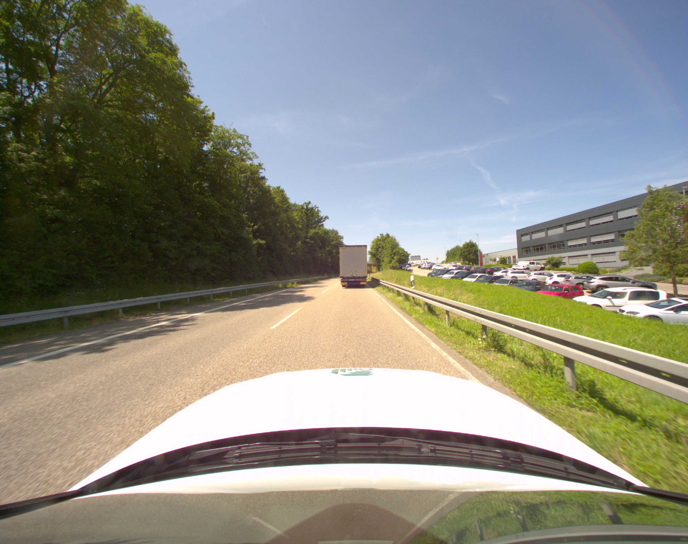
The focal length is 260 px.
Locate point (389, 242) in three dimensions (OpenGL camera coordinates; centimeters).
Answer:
(1025, 706, -6547)

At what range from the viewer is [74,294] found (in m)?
12.2

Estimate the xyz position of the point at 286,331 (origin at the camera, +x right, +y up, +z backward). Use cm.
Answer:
(-159, -155, -660)

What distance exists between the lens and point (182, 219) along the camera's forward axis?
20.5m

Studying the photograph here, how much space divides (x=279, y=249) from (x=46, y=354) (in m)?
35.0

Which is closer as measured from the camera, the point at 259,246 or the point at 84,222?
the point at 84,222

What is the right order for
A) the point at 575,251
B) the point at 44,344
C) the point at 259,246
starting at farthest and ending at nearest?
the point at 575,251, the point at 259,246, the point at 44,344

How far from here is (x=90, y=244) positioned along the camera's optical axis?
1295cm

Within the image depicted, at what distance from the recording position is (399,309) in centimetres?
1020

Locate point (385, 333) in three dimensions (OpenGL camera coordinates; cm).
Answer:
(89, -153, -637)

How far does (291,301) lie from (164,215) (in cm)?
1299

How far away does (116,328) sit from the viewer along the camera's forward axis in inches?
317

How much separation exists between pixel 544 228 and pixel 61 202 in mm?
76268

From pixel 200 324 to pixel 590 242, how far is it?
65.5m

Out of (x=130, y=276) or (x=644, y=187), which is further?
(x=644, y=187)

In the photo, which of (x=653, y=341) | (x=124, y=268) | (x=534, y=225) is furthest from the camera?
(x=534, y=225)

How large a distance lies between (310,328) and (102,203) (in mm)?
15190

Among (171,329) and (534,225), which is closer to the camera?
(171,329)

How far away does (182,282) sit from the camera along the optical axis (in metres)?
20.0

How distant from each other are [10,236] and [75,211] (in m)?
3.95

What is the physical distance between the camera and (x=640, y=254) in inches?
758

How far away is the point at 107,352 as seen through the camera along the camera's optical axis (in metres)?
5.29

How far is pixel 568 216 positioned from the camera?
5333cm
